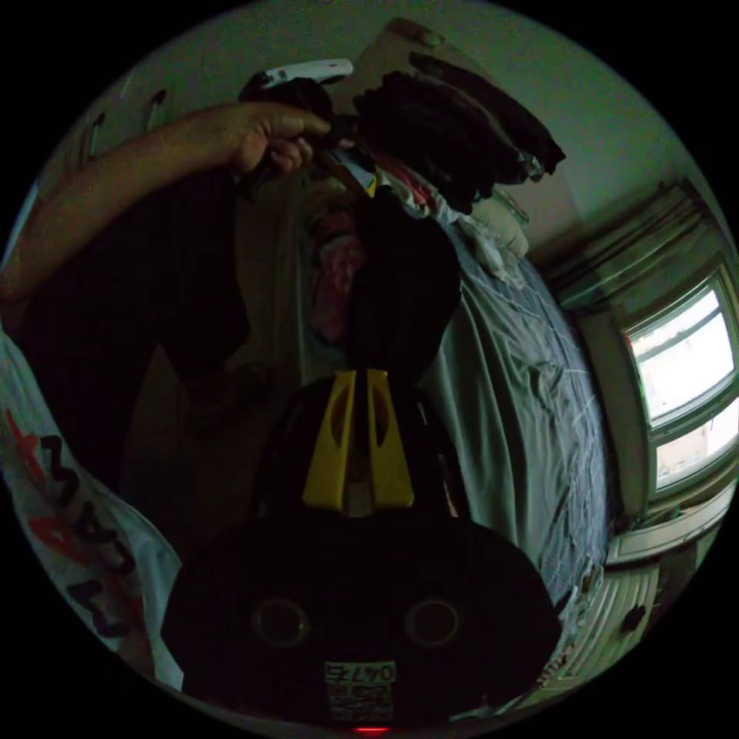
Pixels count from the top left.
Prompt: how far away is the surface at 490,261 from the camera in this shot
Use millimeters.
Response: About 527 millimeters.

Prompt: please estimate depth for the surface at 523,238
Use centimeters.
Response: About 80.5 centimeters.

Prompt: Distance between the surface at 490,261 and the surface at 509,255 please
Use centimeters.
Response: About 25.1 centimeters.

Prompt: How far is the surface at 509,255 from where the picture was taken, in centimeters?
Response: About 65.4 centimeters.

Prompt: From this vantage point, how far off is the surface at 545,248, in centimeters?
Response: About 146.5 centimeters.

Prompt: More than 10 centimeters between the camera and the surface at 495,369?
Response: Yes.

